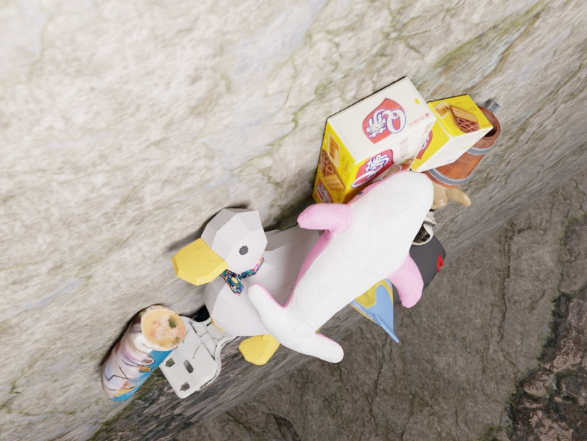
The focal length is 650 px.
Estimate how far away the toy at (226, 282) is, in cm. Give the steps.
Edge pixels: (295, 226), (245, 359)
True size ≈ 19.0 cm
Size in the image = √((295 − 245)² + (359 − 226)²) = 142 px
Depth = focal length × true size / size in the image = 650 × 19.0 / 142 = 87.0 cm
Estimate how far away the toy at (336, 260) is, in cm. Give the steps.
Edge pixels: (257, 314), (432, 185)
True size ≈ 26.8 cm
Size in the image = √((432 − 257)² + (314 − 185)²) = 217 px
Depth = focal length × true size / size in the image = 650 × 26.8 / 217 = 80.3 cm
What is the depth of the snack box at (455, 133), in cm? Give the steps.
Edge pixels: (468, 95), (410, 170)
True size ≈ 13.0 cm
Size in the image = √((468 − 410)² + (170 − 95)²) = 95 px
Depth = focal length × true size / size in the image = 650 × 13.0 / 95 = 88.9 cm
